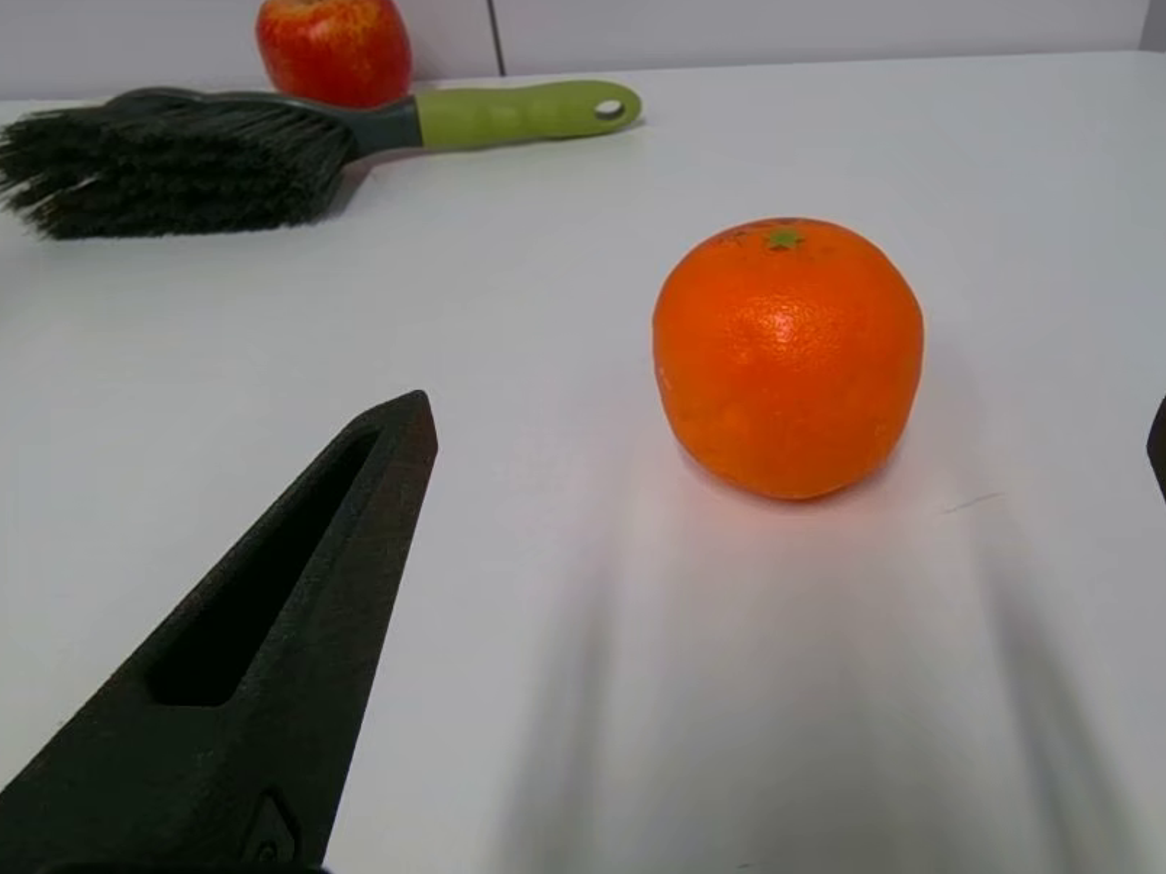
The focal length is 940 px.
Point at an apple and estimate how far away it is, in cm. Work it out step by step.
Pixel: (329, 26)
Edge pixels: (256, 36), (410, 45)
Apparent size = sqrt((410 - 256)^2 + (45 - 36)^2) = 154 px
Real size ≈ 7.7 cm
Distance from the camera = focal length * real size / apparent size = 940 * 7.7 / 154 = 47.0 cm
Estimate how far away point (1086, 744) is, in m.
0.184
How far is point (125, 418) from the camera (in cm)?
30.3
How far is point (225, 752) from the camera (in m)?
0.074
